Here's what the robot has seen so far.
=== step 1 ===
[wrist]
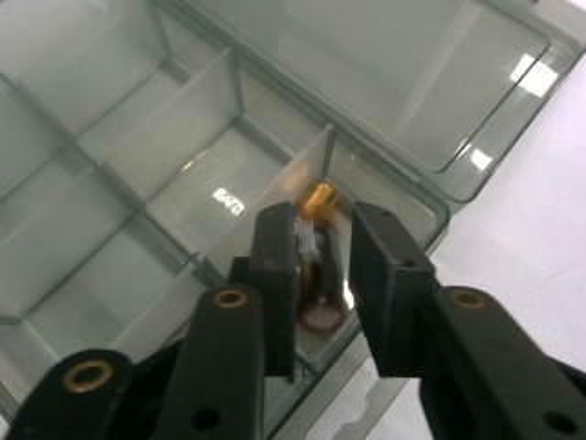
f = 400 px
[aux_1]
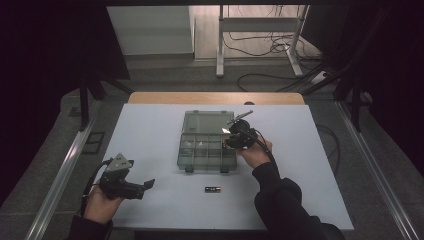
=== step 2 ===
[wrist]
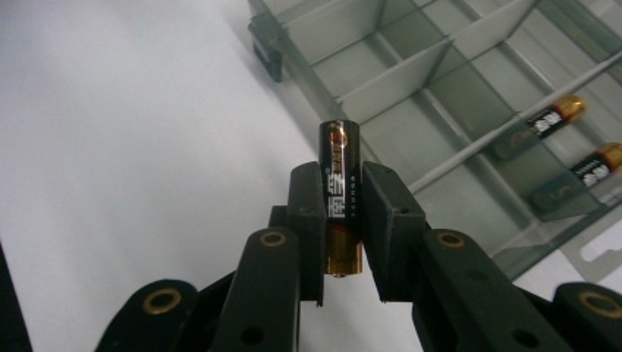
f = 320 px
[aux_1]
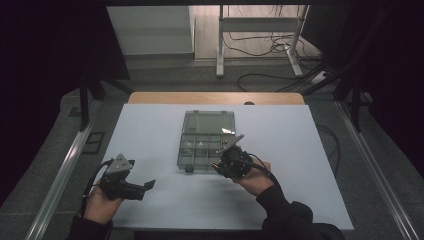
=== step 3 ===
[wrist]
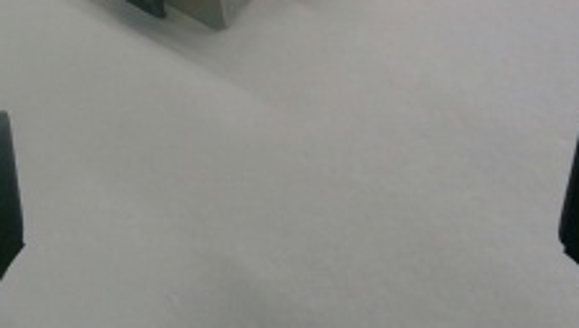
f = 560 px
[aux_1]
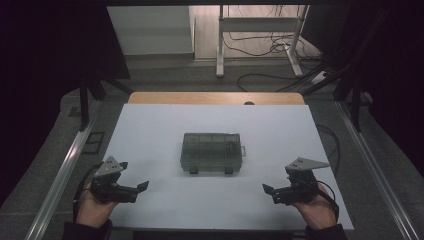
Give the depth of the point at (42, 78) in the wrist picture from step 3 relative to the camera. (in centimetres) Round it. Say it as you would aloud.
Twenty-three centimetres.
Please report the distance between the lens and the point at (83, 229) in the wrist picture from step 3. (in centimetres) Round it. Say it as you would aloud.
Twenty centimetres.
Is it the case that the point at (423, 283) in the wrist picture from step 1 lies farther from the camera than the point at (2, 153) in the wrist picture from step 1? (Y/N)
N.
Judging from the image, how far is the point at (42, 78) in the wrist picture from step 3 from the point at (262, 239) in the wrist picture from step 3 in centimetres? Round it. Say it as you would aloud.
Twelve centimetres.
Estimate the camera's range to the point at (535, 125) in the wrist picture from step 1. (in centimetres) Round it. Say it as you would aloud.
Eighteen centimetres.
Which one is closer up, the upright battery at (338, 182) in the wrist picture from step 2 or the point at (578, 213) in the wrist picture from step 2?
The upright battery at (338, 182) in the wrist picture from step 2.
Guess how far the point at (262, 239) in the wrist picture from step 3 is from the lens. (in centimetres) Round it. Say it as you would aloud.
Twenty centimetres.
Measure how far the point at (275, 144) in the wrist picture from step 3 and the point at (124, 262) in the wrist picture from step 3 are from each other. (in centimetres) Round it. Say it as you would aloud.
Seven centimetres.
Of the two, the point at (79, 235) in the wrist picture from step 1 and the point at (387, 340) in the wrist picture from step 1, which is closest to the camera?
The point at (387, 340) in the wrist picture from step 1.
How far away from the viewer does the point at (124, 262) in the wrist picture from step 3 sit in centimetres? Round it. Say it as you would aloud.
Twenty centimetres.
